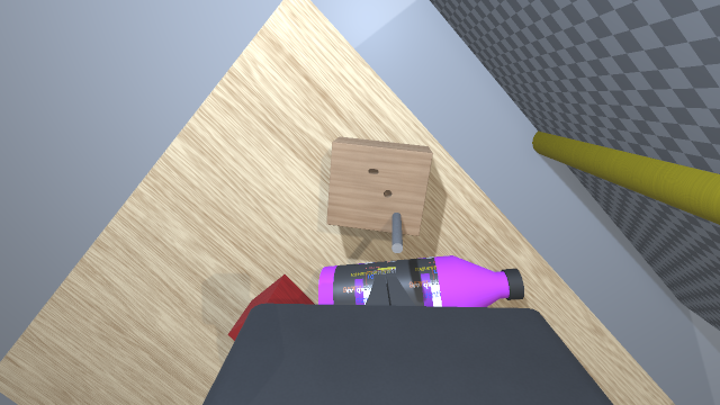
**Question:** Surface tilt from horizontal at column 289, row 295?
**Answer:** 90°

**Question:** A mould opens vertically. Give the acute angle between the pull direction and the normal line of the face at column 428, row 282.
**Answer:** 45°

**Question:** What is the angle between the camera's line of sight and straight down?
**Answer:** 19°

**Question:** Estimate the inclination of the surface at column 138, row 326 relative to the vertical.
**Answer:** 90°

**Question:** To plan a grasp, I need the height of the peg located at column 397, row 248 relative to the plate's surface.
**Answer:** 7cm

